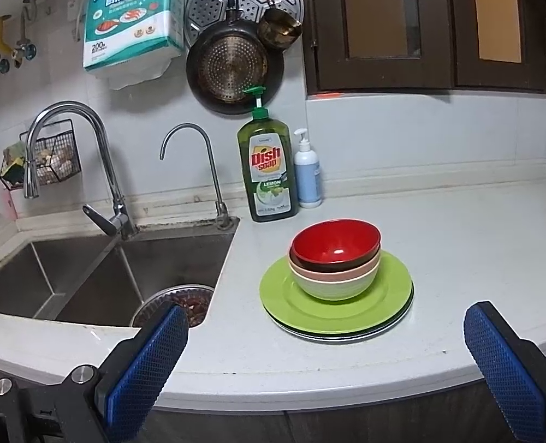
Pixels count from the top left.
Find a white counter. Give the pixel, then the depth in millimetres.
(493, 252), 466 mm
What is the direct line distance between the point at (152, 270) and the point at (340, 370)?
585 mm
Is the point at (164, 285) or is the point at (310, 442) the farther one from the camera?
the point at (164, 285)
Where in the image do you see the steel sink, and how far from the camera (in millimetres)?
(111, 274), 717 mm
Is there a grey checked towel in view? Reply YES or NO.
NO
